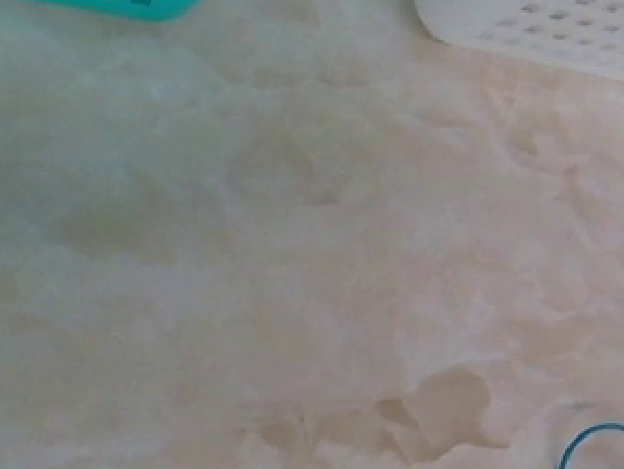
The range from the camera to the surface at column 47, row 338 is 220 millimetres.
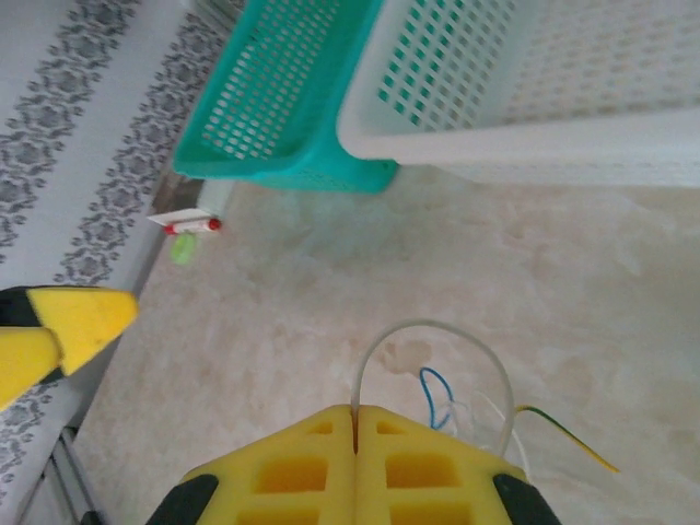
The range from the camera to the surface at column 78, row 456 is 594 millimetres.
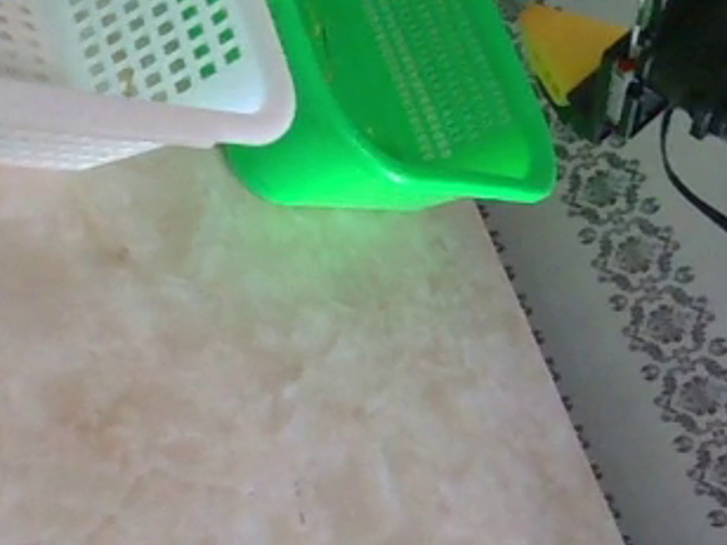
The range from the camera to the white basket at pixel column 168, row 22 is 423 millimetres.
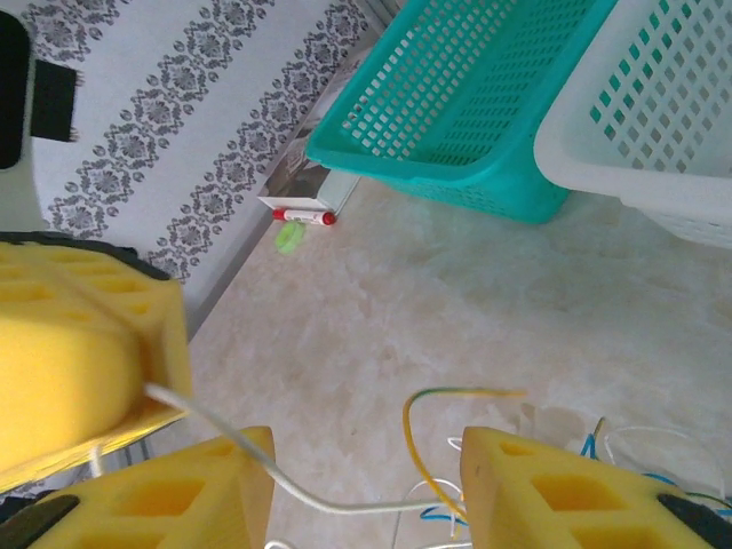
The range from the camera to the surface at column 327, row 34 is 715 millimetres.
